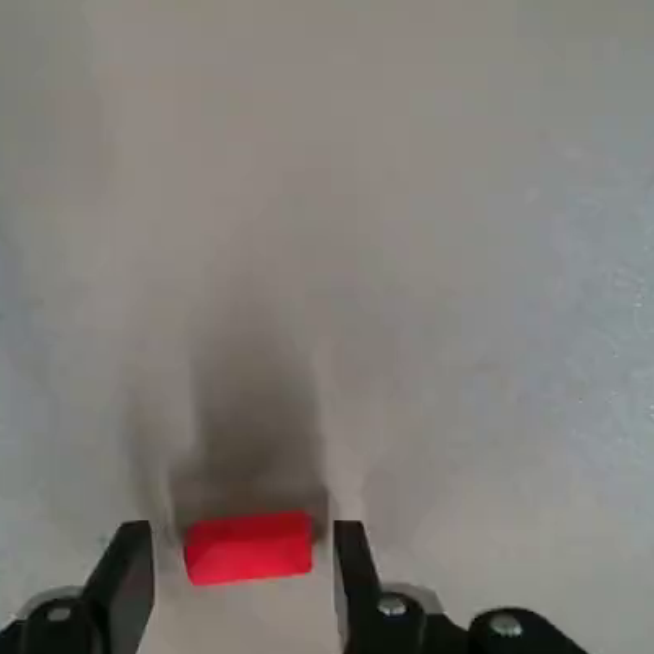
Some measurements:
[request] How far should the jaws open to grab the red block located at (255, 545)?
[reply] 1.5cm
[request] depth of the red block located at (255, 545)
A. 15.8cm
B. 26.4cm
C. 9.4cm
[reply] A
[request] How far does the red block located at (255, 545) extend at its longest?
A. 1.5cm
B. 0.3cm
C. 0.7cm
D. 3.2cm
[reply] D
